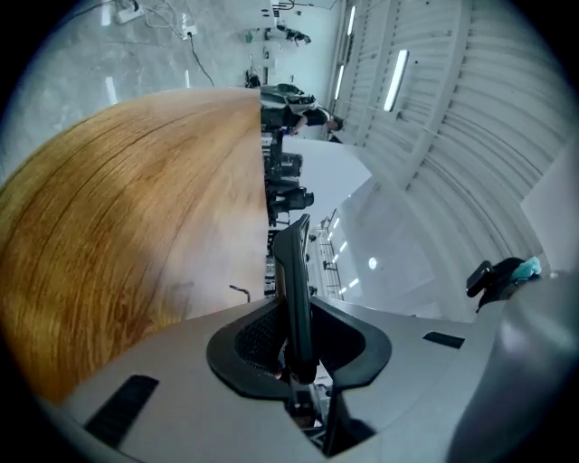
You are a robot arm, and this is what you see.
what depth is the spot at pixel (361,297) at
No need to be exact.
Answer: about 5.8 m
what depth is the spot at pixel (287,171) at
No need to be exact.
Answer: about 3.2 m
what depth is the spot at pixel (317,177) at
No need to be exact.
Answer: about 3.7 m
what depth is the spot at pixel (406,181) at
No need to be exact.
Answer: about 1.8 m
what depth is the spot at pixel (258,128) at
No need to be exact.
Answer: about 0.6 m
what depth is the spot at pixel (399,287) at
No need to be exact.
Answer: about 4.3 m
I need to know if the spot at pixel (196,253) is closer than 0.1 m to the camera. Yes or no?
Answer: no
